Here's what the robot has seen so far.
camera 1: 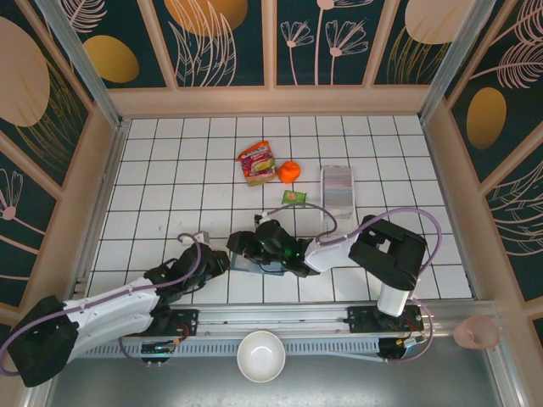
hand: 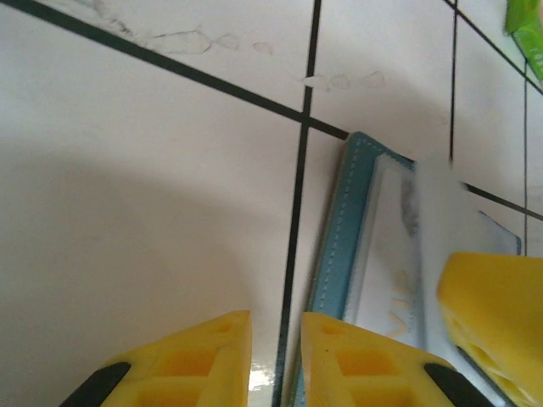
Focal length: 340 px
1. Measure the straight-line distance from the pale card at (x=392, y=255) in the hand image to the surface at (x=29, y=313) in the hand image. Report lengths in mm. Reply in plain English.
117 mm
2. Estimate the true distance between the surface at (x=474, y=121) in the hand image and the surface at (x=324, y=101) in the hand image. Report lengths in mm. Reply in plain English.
121 mm
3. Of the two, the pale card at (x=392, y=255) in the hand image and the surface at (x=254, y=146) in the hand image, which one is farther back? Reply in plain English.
The pale card at (x=392, y=255) in the hand image, it's more distant.
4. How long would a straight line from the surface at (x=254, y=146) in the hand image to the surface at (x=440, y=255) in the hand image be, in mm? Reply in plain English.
It comes to 85 mm.
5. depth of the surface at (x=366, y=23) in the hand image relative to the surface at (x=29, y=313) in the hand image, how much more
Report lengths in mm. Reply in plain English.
71 mm more distance.
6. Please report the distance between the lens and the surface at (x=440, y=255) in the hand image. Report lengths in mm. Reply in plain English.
It's roughly 131 mm from the lens.
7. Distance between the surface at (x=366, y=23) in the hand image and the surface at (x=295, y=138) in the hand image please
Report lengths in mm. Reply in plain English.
Estimated: 69 mm.
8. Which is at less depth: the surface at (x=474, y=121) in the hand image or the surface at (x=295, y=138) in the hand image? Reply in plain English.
The surface at (x=295, y=138) in the hand image is the nearer one.
